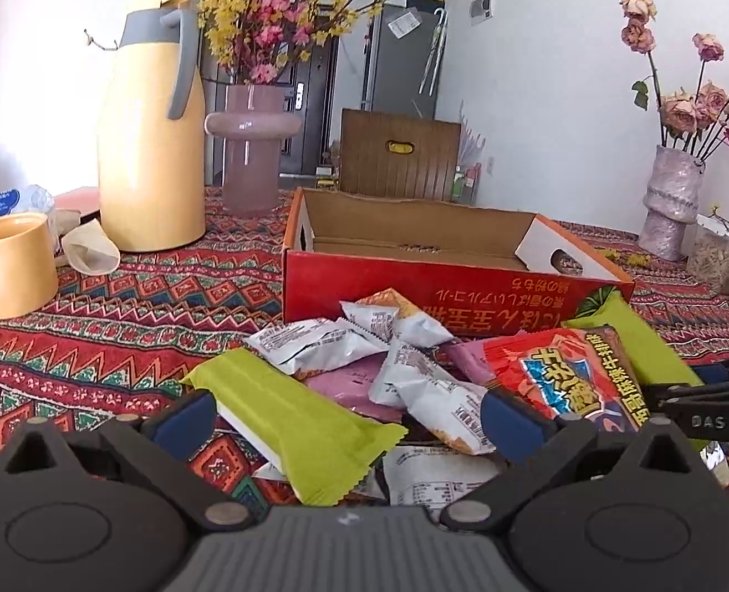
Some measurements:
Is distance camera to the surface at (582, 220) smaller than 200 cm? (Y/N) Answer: Y
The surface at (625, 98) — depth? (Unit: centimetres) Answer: about 98.9 cm
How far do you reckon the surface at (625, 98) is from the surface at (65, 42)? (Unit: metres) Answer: about 3.065 m
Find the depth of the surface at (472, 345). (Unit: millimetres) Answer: about 299 mm
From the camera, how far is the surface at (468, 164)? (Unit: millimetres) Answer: about 2319 mm
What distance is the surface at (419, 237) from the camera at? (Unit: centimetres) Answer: about 53.5 cm
